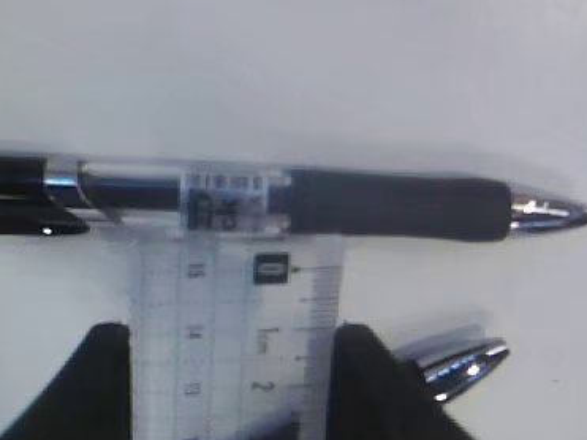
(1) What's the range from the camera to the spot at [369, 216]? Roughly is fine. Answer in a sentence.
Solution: The scene depth at the spot at [369, 216] is 0.14 meters.
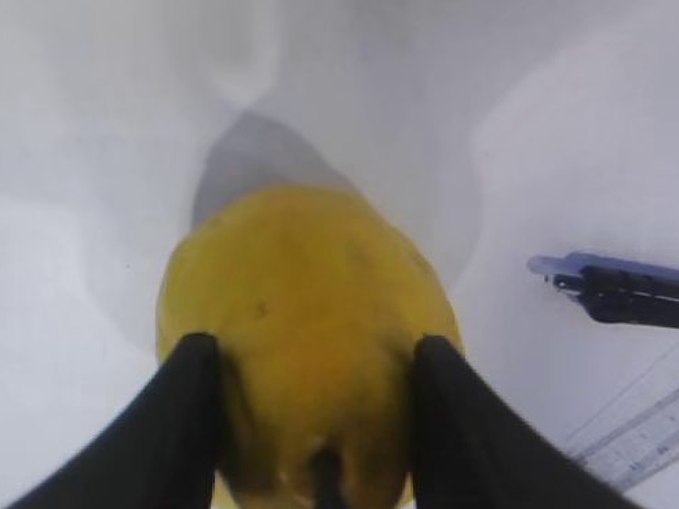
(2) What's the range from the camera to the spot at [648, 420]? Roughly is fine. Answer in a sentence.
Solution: The scene depth at the spot at [648, 420] is 0.23 meters.
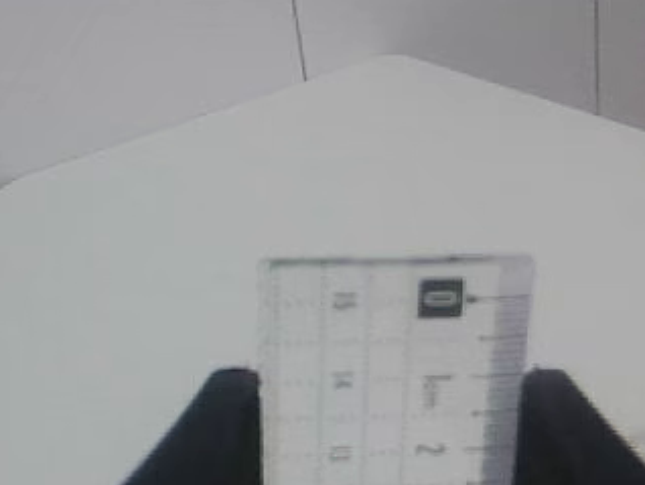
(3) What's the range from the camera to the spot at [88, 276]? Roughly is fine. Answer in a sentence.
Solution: The scene depth at the spot at [88, 276] is 0.66 meters.
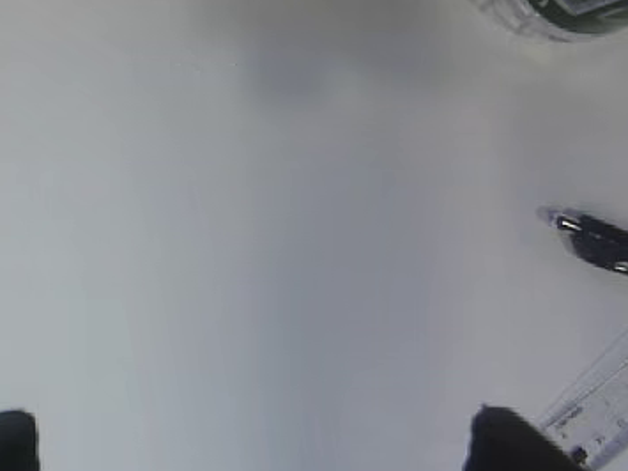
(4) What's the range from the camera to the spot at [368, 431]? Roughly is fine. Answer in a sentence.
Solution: The scene depth at the spot at [368, 431] is 0.32 meters.
